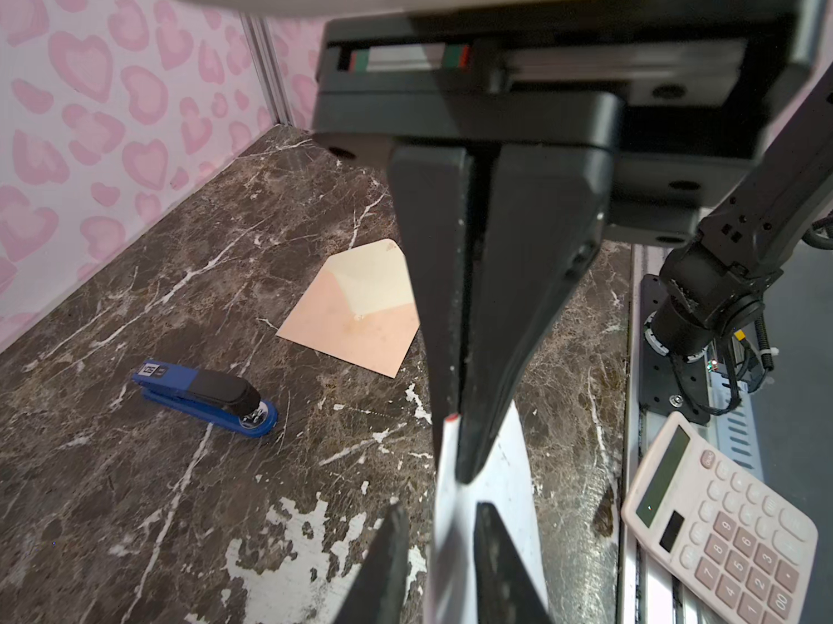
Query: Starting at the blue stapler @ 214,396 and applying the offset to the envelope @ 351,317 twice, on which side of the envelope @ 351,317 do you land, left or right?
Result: right
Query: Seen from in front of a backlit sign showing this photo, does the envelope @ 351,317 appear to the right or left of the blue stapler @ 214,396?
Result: right
